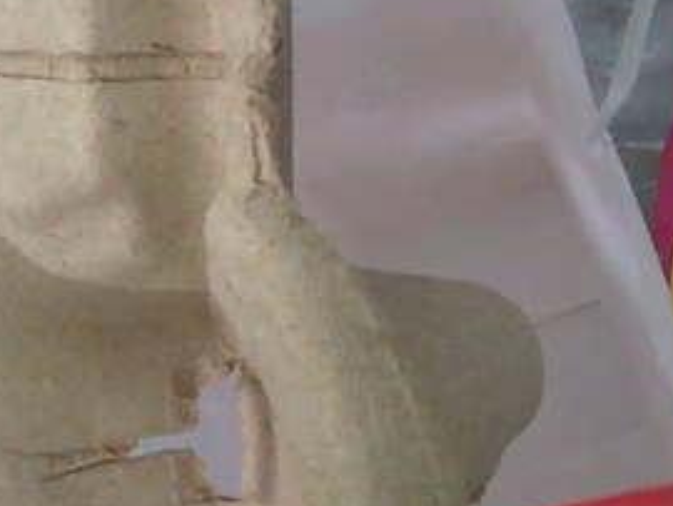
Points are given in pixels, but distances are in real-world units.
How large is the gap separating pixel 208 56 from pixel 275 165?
0.011 m

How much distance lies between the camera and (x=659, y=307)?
0.656 ft

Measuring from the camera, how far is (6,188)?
0.089 meters

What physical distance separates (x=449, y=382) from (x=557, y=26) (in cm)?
17.2

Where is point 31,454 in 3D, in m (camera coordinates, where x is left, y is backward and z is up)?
(0.041, -0.131, -0.027)

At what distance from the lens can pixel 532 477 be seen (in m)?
0.196

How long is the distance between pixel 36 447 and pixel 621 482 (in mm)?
113

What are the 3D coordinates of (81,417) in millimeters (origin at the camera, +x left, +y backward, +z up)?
(35, -132, -22)

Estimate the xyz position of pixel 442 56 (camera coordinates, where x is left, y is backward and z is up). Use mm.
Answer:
(-29, -268, 54)

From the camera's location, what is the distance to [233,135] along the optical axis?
74mm

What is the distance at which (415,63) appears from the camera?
0.271 metres

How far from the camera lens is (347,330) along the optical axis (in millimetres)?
61

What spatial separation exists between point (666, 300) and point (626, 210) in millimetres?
21

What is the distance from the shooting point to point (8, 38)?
84mm

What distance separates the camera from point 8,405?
0.130 metres

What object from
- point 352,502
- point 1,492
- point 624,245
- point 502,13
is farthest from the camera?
point 502,13

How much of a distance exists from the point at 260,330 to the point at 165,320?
0.072 m

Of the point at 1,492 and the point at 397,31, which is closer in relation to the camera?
the point at 1,492

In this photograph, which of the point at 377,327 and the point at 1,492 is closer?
the point at 377,327

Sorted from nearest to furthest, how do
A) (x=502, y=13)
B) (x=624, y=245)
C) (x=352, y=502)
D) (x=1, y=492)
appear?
(x=352, y=502)
(x=1, y=492)
(x=624, y=245)
(x=502, y=13)

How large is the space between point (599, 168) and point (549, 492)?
0.069 metres

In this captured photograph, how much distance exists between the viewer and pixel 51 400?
0.131 meters

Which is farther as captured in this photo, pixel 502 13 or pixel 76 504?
pixel 502 13
